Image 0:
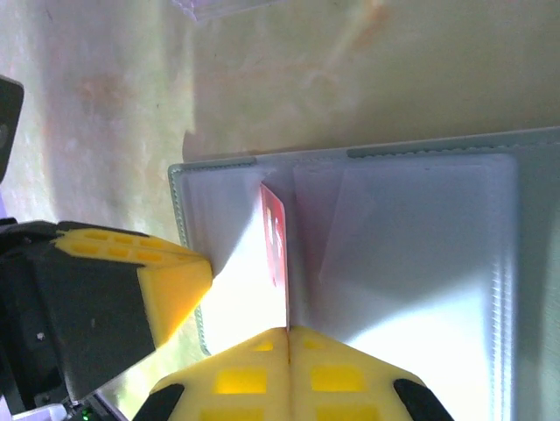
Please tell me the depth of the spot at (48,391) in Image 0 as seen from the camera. 13.0 cm
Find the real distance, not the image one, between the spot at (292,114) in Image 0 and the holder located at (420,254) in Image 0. 6.4 cm
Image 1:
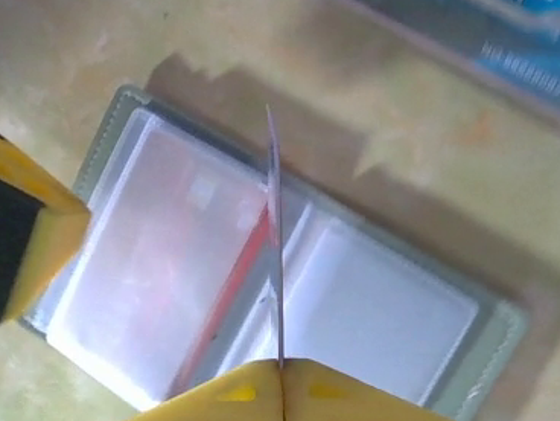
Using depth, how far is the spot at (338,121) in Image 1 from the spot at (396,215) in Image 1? 3.7 cm
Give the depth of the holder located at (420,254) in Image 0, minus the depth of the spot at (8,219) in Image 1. -4.6 cm
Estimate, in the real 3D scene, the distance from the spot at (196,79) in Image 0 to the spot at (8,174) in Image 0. 39.4 cm
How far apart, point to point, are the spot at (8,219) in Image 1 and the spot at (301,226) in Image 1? 9.0 cm
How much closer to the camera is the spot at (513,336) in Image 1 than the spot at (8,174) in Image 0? 22.7 cm
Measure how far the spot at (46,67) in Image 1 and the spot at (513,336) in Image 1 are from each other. 19.5 cm
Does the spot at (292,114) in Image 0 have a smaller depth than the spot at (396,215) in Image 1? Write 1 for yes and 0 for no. 1
